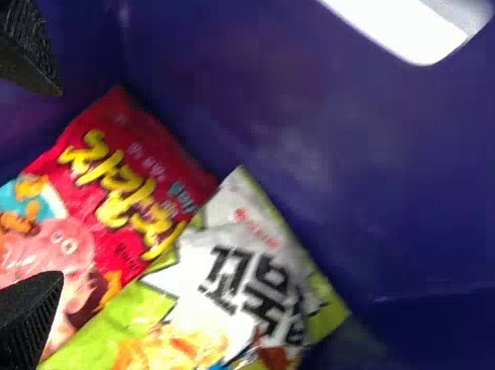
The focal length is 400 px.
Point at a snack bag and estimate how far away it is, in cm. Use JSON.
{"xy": [103, 203], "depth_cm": 32.7}
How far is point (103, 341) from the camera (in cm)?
28.9
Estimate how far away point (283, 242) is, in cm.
34.9
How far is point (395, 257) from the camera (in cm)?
29.0
